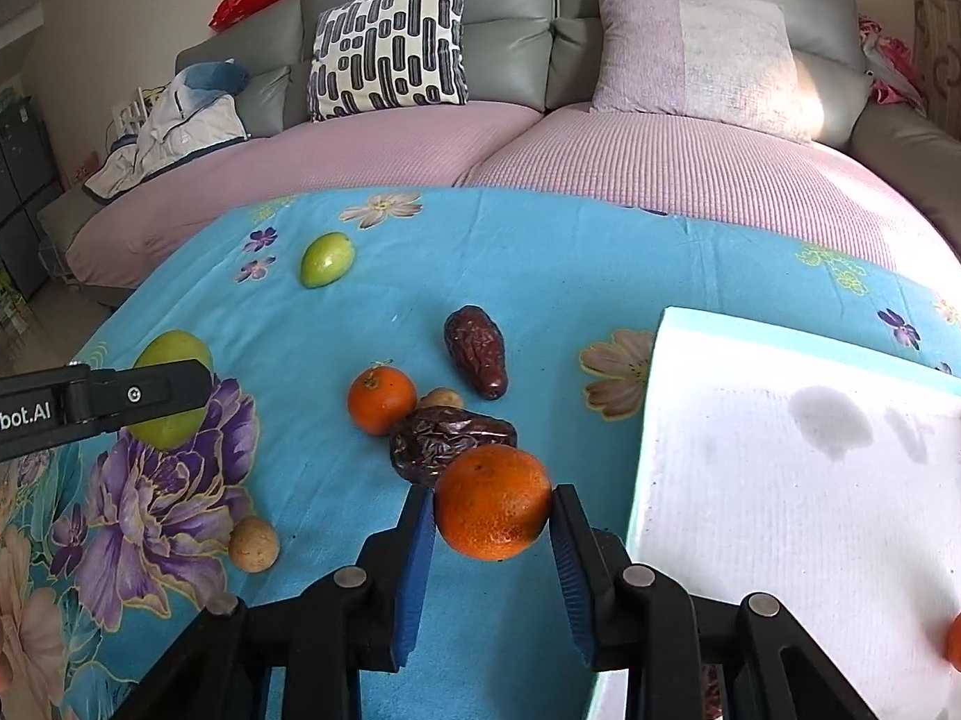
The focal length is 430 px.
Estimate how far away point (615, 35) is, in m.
0.56
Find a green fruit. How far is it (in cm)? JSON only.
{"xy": [329, 256], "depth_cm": 30.9}
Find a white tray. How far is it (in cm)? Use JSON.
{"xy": [846, 482], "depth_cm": 15.6}
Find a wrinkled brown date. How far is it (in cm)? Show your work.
Pixel: (472, 338)
Edges: (458, 309), (501, 395)
Span in the image = √((501 - 458)² + (395 - 309)²) = 96 px
Physical span ≈ 5.3 cm
Distance = focal length · physical span / span in the image = 430 · 5.3 / 96 = 23.7 cm
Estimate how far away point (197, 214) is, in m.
0.62
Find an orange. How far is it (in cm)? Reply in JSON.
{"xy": [495, 491], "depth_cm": 11.3}
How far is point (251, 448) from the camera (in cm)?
21.4
